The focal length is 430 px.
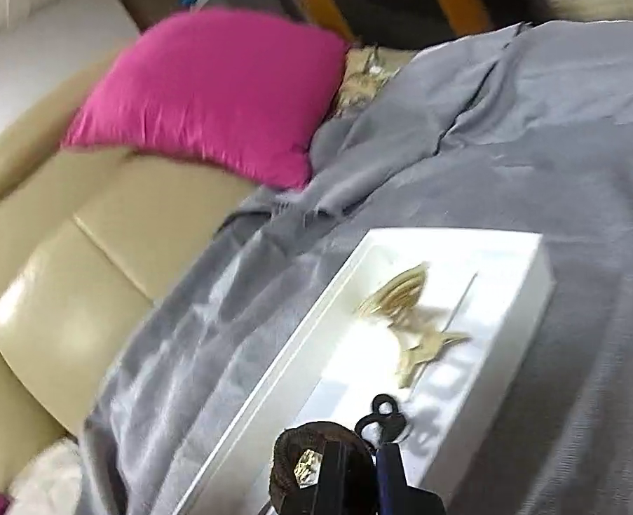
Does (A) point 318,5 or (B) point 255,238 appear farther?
(A) point 318,5

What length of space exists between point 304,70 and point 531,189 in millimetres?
429

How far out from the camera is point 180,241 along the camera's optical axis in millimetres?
579

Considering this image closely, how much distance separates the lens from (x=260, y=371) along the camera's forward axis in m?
0.36

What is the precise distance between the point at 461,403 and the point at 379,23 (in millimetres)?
984

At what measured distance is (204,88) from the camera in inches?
22.06

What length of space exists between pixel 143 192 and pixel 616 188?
0.59 m

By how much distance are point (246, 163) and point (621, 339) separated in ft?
1.57

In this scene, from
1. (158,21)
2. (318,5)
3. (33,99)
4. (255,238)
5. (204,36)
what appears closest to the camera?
(255,238)

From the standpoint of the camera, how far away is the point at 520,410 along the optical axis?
192mm

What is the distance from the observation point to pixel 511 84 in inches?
19.95

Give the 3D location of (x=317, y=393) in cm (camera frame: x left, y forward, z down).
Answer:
(0.0, 28.0, 9.1)

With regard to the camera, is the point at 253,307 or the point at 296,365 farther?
the point at 253,307

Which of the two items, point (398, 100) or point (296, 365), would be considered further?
point (398, 100)

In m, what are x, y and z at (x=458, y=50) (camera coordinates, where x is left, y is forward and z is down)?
(-0.202, 0.581, -0.324)

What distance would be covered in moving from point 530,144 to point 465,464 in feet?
1.20

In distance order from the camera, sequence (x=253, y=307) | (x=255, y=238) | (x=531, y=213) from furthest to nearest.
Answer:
(x=255, y=238) → (x=253, y=307) → (x=531, y=213)

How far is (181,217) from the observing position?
59.2 centimetres

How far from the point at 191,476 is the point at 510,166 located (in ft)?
1.33

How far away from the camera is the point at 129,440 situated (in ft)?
1.33

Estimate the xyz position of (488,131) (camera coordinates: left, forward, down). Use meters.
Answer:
(-0.214, 0.509, -0.169)

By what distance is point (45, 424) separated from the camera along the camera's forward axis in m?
0.60

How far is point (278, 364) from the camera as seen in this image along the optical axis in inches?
10.74
